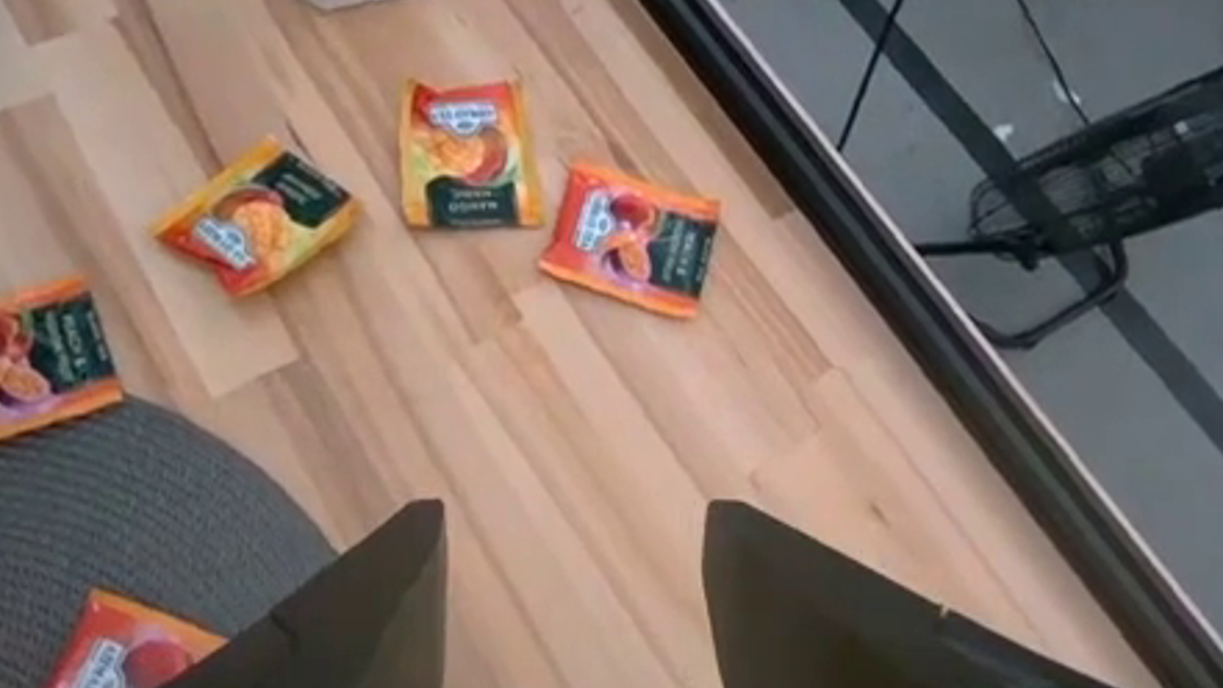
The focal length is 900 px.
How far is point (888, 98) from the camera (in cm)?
154.9
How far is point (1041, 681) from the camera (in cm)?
6.4
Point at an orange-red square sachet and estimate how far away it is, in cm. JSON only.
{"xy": [633, 239], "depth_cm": 42.7}
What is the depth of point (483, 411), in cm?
39.3
